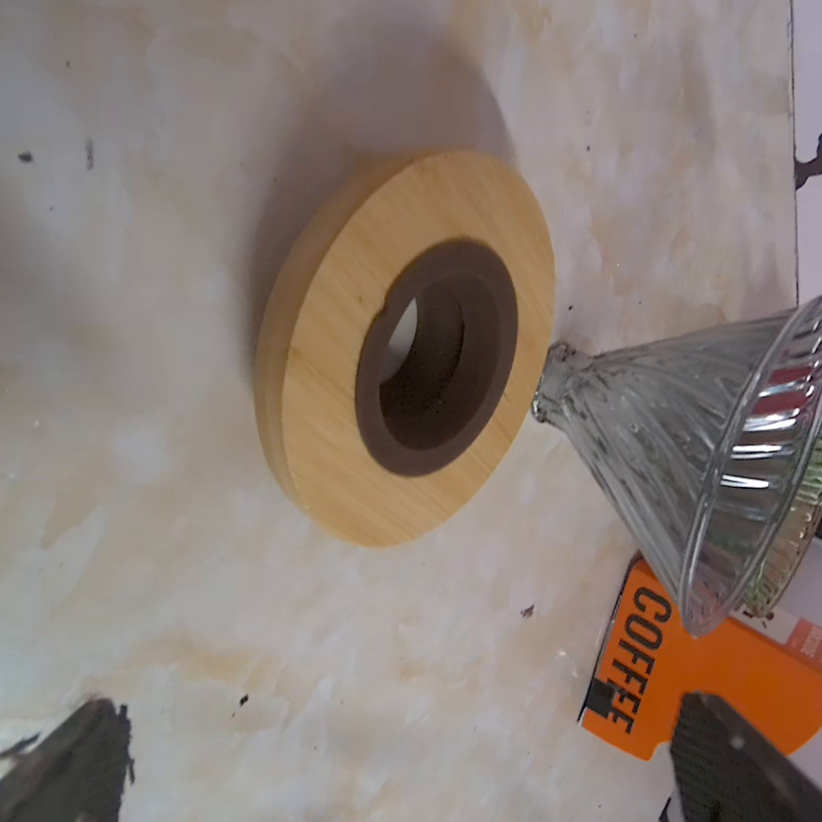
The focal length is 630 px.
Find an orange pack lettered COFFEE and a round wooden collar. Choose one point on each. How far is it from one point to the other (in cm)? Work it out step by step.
Orange pack lettered COFFEE: at (773, 663), depth ≈ 33.6 cm
Round wooden collar: at (382, 444), depth ≈ 16.1 cm
Gap across the image ≈ 24.0 cm
Depth gap = 33.6 - 16.1 = 17.5 cm
Straight-line distance = √(gap across the image² + depth gap²) = √(24.0² + 17.5²) = 29.7 cm
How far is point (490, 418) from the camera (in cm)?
19.2
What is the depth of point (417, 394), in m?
0.19
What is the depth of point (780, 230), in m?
0.40
